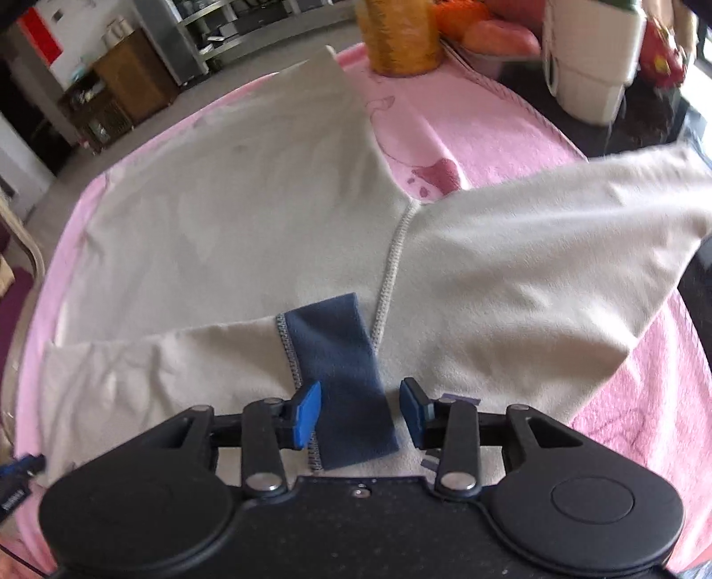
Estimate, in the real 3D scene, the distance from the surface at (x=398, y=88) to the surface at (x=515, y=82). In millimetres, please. ~124 millimetres
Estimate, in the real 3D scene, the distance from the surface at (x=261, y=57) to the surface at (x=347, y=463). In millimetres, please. ~2230 millimetres
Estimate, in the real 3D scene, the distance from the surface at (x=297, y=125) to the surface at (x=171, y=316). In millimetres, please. ~221 millimetres
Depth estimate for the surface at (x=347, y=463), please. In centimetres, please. ~14.5 centimetres
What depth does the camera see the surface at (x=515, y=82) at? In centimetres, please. ~25.6 centimetres
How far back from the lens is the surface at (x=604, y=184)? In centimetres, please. ~18.8 centimetres
